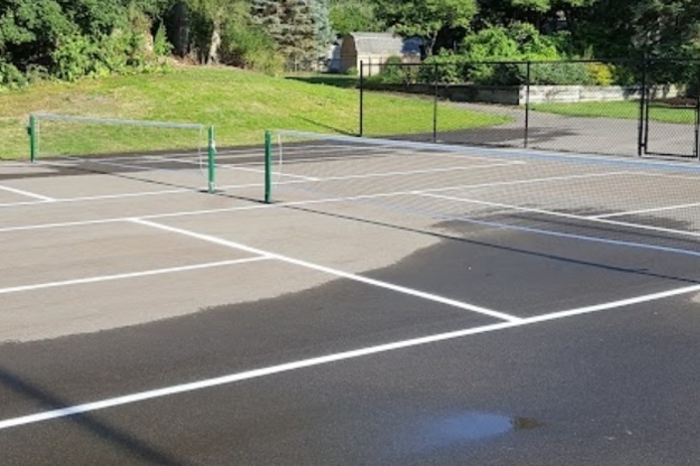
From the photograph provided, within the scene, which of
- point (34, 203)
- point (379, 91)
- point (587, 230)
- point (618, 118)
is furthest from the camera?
point (379, 91)

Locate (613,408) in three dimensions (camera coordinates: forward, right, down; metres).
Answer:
(5.92, 1.66, 1.11)

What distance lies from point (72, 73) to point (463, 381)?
31.6m

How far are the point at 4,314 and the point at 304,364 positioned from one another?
304cm

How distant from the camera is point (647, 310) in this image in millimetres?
8414

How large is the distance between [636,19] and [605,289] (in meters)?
41.6

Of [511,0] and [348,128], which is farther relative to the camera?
[511,0]

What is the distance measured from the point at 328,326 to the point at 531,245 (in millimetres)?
4482

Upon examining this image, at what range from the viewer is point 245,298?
28.8 ft

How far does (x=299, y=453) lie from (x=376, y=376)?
1.46 m

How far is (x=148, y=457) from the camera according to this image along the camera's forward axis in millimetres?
5108

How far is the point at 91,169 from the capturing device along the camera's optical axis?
67.3 feet

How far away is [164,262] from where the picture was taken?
1034cm

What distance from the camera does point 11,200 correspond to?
15.4m

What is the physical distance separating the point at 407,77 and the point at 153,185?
3023 centimetres

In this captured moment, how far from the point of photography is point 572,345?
289 inches

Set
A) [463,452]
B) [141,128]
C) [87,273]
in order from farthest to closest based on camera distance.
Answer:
[141,128]
[87,273]
[463,452]

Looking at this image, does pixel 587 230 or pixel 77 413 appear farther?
pixel 587 230

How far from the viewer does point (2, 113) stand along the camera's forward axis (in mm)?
28665

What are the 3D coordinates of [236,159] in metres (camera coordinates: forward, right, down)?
(22.86, -2.82, -1.82)

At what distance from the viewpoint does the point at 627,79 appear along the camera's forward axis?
150ft

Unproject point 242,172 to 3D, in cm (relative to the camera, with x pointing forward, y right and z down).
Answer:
(1977, -231, -130)

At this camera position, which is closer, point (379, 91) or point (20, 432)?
point (20, 432)
